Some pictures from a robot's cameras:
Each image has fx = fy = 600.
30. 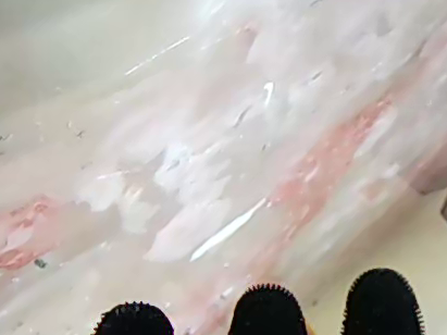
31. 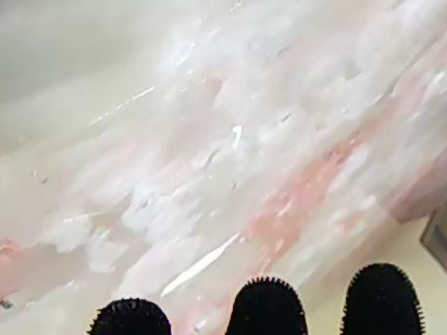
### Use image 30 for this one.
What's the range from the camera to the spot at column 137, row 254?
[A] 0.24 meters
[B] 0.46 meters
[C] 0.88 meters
[A] 0.24 meters

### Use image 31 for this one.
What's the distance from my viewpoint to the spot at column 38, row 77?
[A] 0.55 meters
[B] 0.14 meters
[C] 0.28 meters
[B] 0.14 meters

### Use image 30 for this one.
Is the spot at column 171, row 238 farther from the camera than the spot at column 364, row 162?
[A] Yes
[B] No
[B] No

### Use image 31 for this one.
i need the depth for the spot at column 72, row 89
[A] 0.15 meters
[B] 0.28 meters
[A] 0.15 meters

